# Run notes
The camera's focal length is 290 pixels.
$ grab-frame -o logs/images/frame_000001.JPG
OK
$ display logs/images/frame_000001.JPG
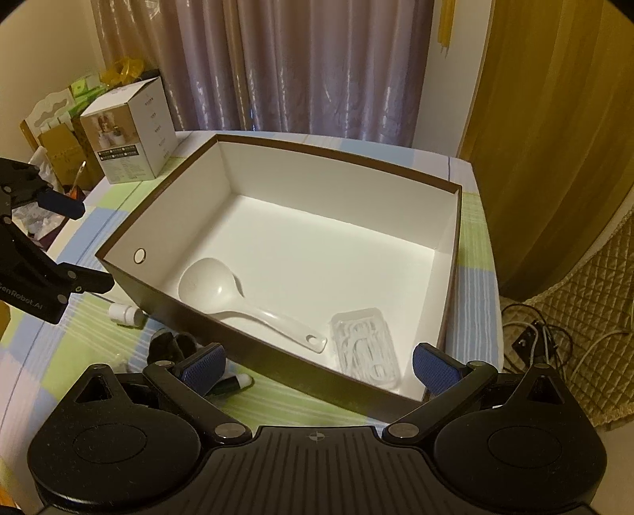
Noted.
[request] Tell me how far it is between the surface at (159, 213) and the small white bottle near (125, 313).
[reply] roughly 5.3 inches
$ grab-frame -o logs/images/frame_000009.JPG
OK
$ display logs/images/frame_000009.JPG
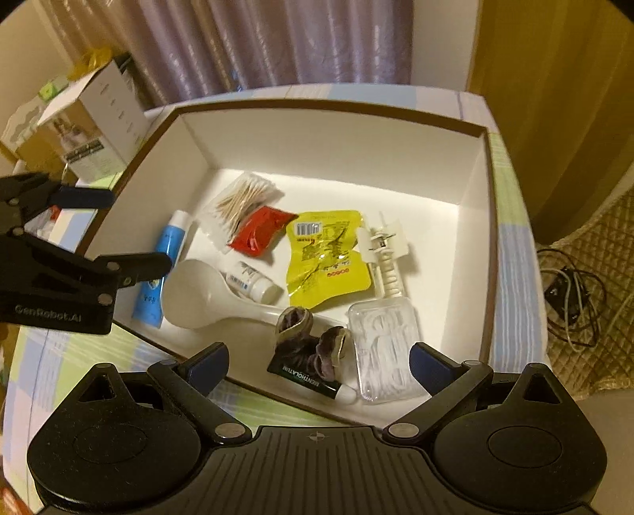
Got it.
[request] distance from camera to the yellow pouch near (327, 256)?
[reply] roughly 10.8 inches
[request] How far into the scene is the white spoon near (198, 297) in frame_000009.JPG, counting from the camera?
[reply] roughly 11.2 inches
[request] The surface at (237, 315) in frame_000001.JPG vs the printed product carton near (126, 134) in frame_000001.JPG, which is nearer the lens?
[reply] the surface at (237, 315) in frame_000001.JPG
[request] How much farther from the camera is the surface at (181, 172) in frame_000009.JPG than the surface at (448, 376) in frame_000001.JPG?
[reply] 9.3 inches
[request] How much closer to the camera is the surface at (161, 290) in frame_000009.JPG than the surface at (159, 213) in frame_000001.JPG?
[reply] 2.3 inches
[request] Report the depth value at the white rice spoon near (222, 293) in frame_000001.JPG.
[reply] roughly 13.4 inches
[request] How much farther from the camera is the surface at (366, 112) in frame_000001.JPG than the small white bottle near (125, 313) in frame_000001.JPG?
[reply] roughly 37.9 inches
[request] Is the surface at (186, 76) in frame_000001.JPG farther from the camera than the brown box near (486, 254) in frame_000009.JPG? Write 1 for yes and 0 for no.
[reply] 1
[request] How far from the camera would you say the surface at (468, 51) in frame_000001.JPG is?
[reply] roughly 16.7 inches
